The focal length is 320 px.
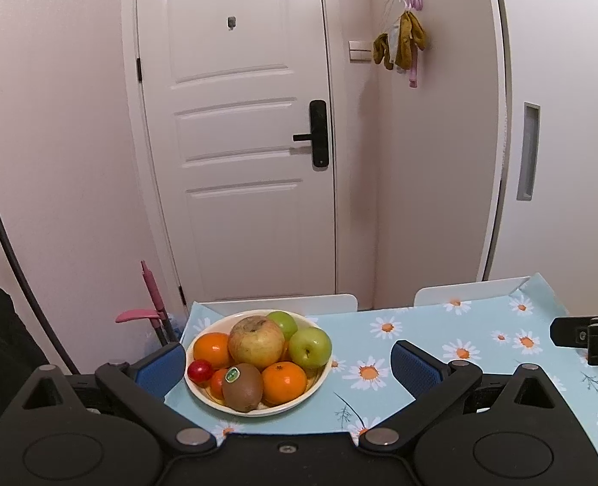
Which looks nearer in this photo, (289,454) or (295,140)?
(289,454)

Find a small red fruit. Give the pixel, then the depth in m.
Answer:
(200, 370), 0.358 m

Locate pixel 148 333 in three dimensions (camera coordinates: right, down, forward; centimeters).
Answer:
(-62.6, 36.6, 118.8)

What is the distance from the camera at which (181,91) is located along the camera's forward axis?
1.128 meters

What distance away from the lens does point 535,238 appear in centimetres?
56.6

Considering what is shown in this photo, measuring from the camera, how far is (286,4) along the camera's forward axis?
1.003 m

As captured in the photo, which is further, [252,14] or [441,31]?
[252,14]

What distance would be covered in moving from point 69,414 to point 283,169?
1.279 m

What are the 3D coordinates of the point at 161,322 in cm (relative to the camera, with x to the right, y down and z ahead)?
(-30.4, 17.2, 64.4)

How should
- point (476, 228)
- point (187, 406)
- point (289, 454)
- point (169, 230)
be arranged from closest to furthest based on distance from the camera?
point (289, 454) → point (187, 406) → point (476, 228) → point (169, 230)

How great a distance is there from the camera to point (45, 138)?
625mm

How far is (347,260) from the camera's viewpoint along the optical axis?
1.467 m

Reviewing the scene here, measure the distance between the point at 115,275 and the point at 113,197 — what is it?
0.934 ft

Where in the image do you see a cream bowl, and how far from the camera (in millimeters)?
(312, 384), 371 millimeters

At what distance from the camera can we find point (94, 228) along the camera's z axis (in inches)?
35.20

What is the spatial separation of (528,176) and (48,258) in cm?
113.4

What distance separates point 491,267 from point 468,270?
0.058 m

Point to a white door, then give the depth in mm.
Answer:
(245, 147), 1243 mm

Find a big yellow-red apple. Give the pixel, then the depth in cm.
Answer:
(256,340), 36.2 cm

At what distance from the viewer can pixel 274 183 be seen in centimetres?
130.7

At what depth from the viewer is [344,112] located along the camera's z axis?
3.929ft

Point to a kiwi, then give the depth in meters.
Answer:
[243,387], 0.316 meters
